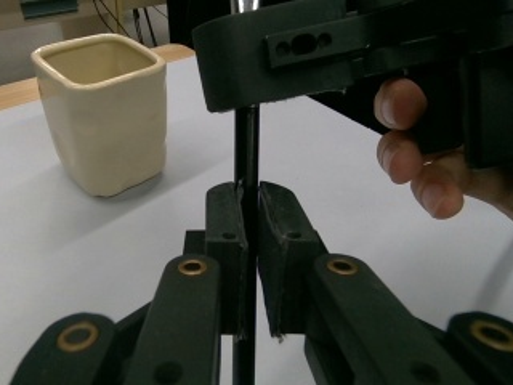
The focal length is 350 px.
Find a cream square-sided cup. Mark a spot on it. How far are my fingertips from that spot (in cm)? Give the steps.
Where the fingertips would meet: at (241, 215), depth ~ 11.4 cm
Cream square-sided cup: at (108, 97), depth ~ 23.5 cm
Forward = object depth - fingertip depth = 23.5 - 11.4 = 12.1 cm
Right of the fingertips ~ -8.0 cm
Down from the fingertips ~ -7.2 cm
Total distance = sqrt(forward**2 + right**2 + down**2) = sqrt(12.1**2 + (-8.0)**2 + (-7.2)**2) = 16.2 cm
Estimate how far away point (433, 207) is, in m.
0.129
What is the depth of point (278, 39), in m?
0.088
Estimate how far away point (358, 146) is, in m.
0.395
